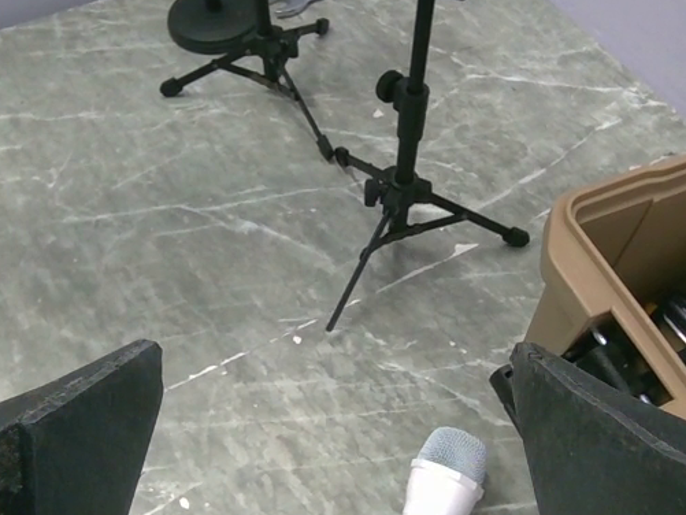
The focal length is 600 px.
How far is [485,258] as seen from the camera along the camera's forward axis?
50.7 centimetres

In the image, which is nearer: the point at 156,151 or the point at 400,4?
the point at 156,151

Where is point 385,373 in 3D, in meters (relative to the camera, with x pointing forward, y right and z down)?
(0.451, 0.033, 0.089)

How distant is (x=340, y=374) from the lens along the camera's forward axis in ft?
1.483

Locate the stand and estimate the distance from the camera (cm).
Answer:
(410, 132), 40.8 cm

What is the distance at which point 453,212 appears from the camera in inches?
19.80

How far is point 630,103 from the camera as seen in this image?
1.991ft

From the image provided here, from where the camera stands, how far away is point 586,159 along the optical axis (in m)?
0.566

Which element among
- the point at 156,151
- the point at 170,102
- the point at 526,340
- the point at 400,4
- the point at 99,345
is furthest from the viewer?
the point at 400,4

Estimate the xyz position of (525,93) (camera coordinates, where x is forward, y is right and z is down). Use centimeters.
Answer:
(61.7, 18.9, -16.9)

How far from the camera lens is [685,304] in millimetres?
446

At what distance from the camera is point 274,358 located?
460 millimetres

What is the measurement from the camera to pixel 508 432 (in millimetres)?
424

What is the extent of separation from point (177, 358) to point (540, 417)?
382 mm

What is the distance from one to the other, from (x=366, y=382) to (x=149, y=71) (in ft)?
1.376

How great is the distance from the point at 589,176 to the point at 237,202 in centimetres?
32.9

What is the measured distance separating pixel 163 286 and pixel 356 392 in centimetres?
18.6

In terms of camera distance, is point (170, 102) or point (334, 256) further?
point (170, 102)
